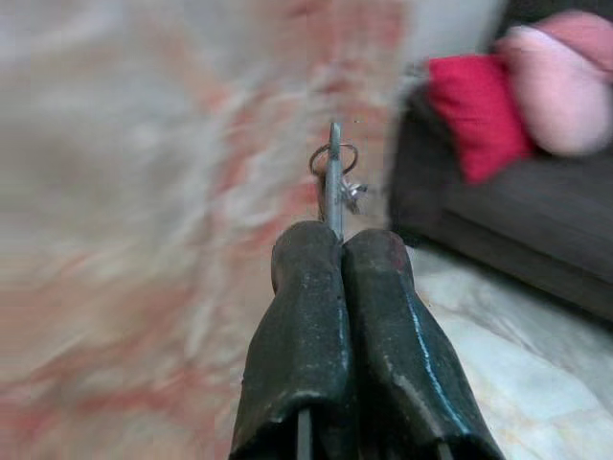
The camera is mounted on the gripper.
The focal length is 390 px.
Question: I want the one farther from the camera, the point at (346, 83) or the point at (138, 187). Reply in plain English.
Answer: Ranking the point at (346, 83) and the point at (138, 187) by depth, the farther comes out as the point at (346, 83).

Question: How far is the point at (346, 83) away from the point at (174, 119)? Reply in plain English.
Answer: The direct distance between the point at (346, 83) and the point at (174, 119) works out to 214 millimetres.

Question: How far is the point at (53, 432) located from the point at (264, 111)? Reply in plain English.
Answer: The direct distance between the point at (53, 432) and the point at (264, 111) works out to 305 millimetres.

